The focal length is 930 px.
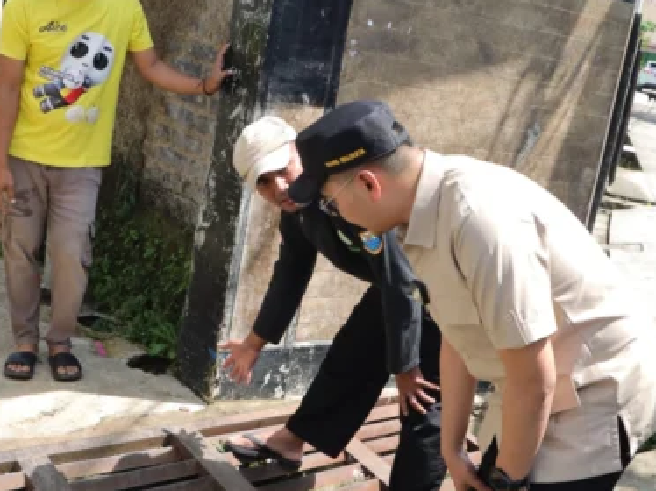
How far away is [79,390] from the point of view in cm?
386

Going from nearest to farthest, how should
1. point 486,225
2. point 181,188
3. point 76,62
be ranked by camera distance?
1. point 486,225
2. point 76,62
3. point 181,188

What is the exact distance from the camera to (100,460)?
335 centimetres

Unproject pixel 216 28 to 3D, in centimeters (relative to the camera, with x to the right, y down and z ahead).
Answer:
(-49, -96, 416)

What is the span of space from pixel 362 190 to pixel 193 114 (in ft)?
8.47

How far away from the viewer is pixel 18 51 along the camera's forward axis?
143 inches

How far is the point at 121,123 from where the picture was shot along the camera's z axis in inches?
195

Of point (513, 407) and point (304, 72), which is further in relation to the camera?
point (304, 72)

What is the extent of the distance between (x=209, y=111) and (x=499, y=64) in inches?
54.5

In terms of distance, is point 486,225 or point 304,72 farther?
point 304,72

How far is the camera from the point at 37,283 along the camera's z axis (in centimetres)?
397

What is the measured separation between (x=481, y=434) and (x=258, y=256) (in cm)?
189

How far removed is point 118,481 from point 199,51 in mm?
1979

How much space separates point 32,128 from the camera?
376 centimetres

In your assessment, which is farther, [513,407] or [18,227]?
[18,227]

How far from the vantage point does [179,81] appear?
390 cm

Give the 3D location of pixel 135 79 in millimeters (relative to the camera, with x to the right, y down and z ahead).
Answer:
(-980, -847, 4839)

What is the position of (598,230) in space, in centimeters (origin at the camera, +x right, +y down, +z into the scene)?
(256, -14, 869)

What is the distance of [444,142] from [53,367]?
199 cm

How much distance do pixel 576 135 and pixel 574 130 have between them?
4 centimetres

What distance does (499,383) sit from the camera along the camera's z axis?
2.01 meters

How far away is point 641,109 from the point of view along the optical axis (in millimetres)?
27568

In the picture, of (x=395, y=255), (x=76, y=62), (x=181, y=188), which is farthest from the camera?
(x=181, y=188)
